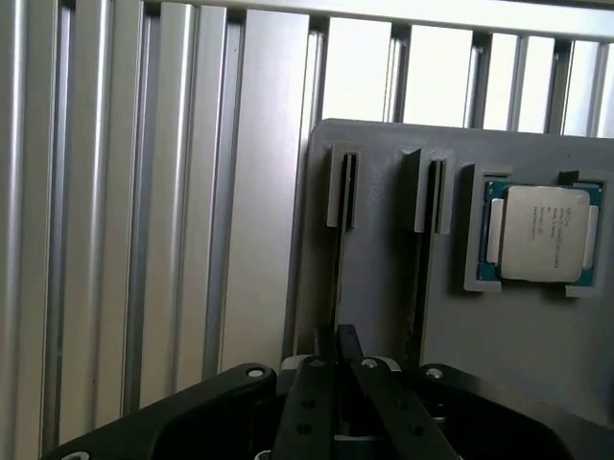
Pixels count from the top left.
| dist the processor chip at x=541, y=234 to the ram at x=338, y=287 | 9.5cm |
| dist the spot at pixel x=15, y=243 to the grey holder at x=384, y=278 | 18.6cm |
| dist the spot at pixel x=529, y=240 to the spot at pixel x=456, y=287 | 3.9cm |
